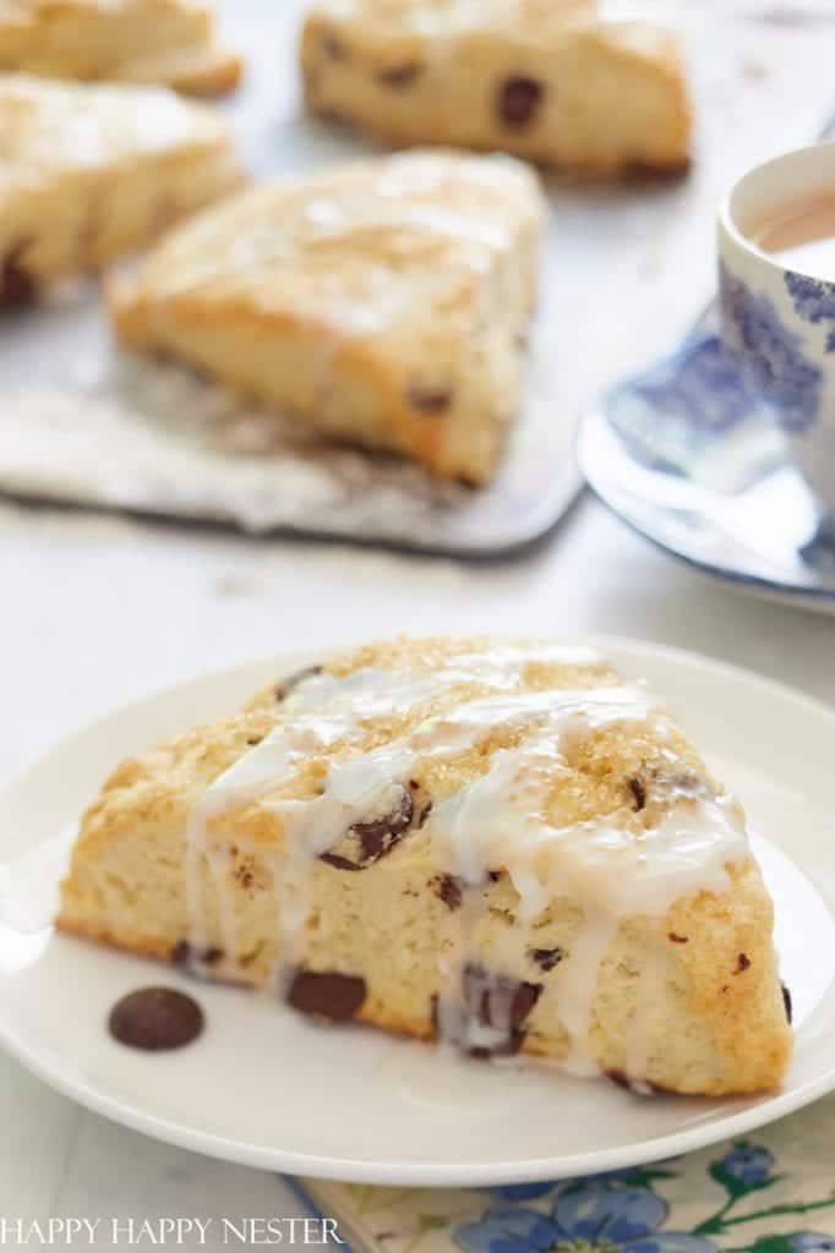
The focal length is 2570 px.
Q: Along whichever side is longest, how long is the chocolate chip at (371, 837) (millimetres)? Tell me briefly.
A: around 16 mm
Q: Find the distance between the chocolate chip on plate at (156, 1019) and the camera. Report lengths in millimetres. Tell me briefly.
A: Maybe 404 mm.
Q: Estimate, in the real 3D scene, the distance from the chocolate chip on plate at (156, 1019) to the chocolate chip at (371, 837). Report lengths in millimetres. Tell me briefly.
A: About 46 mm, straight-line.
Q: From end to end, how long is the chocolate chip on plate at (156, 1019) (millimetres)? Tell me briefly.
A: Probably 15 mm.
